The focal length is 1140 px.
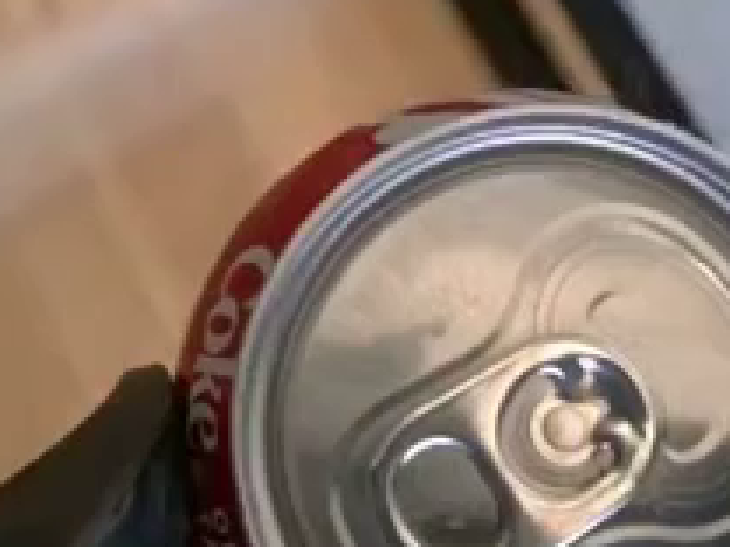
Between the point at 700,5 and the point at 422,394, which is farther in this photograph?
the point at 700,5

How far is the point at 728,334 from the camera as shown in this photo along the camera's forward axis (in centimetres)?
10.0

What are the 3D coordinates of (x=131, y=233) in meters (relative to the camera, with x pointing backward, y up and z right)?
(-0.430, 0.015, -0.086)

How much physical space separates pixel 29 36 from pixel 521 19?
0.632 ft

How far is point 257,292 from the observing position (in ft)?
0.32

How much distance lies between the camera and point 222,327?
10.0cm

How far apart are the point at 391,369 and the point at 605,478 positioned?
0.02m

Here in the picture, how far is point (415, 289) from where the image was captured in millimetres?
98

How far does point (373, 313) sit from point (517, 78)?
0.37 metres

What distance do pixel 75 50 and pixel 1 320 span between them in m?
0.11

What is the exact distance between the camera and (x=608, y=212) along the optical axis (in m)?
0.10

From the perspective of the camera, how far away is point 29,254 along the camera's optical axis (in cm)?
42.5

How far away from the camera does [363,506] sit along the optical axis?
9.5 cm

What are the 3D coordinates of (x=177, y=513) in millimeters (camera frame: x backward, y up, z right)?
(-90, -19, -14)

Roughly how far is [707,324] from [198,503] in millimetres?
46

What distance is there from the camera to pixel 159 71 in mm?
445

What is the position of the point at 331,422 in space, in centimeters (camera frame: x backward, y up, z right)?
(-9.6, -1.2, -0.3)

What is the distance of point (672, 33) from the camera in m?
0.47

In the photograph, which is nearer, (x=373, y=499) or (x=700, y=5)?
(x=373, y=499)

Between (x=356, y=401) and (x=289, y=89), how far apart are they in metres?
0.36
